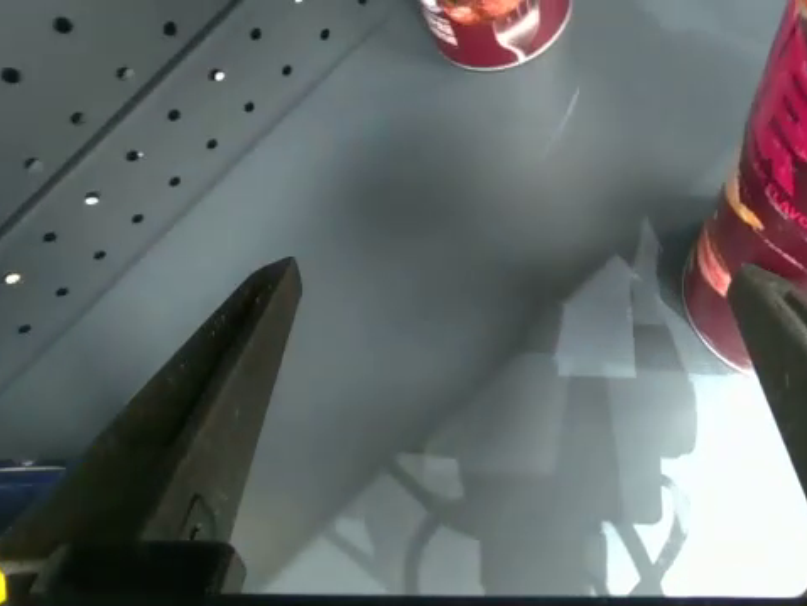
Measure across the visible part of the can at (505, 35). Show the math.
Physical size ≈ 5.2 cm
Edges: (433, 35), (559, 35)
Apparent size = 559 − 433 = 126 px
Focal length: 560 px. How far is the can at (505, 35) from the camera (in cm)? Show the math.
Distance from the camera = focal length × physical size ÷ apparent size = 560 × 5.2 ÷ 126 = 23.1 cm
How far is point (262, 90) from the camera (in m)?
0.230
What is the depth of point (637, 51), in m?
0.219
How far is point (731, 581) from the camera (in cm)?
16.2
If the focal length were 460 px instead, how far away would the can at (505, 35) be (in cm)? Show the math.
Distance from the camera = focal length × physical size ÷ apparent size = 460 × 5.2 ÷ 126 = 19.0 cm
